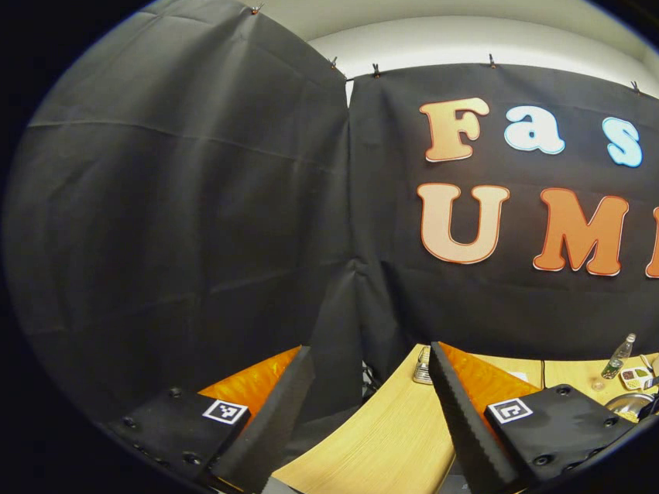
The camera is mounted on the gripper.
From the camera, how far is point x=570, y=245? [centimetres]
48.8cm

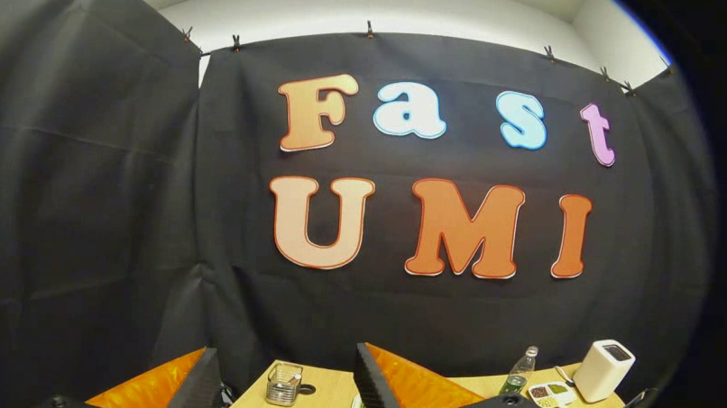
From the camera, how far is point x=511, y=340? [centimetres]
71.3cm

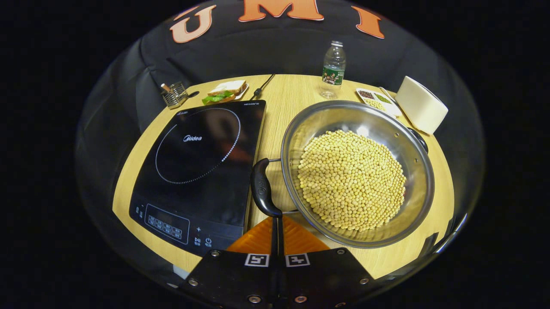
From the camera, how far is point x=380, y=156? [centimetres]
21.6cm

